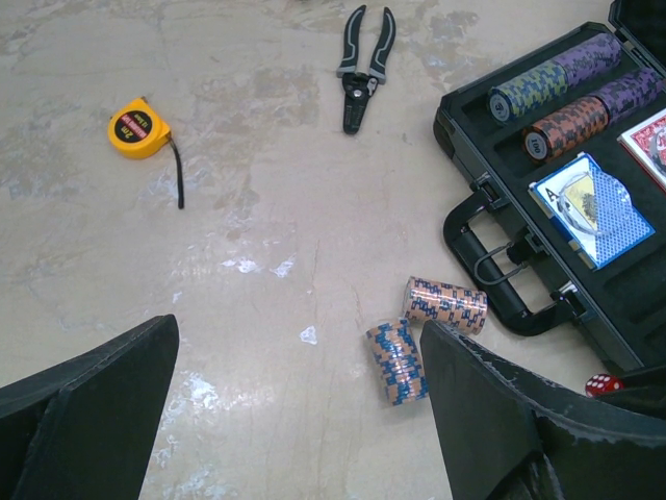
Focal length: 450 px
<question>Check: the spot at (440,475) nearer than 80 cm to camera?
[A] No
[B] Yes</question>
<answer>[B] Yes</answer>
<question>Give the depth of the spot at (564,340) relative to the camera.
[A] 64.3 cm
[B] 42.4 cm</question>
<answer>[B] 42.4 cm</answer>
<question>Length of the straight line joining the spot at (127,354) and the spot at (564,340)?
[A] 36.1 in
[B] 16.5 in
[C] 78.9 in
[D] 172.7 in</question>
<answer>[B] 16.5 in</answer>
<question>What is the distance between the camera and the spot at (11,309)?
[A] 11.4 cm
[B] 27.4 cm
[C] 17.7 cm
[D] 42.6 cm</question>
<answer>[D] 42.6 cm</answer>
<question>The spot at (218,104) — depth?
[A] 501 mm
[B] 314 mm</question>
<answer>[A] 501 mm</answer>
